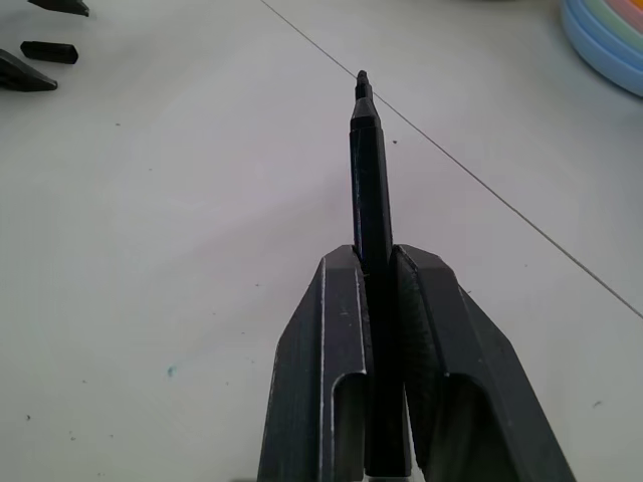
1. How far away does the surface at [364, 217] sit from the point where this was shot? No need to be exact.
95 mm
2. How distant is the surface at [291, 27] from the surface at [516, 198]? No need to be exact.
233 mm
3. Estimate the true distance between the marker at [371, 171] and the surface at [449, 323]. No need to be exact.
48 mm
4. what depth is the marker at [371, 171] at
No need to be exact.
99 mm
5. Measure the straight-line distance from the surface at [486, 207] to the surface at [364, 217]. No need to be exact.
185 mm
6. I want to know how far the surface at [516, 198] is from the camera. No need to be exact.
257 mm
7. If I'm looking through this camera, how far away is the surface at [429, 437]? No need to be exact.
63 mm
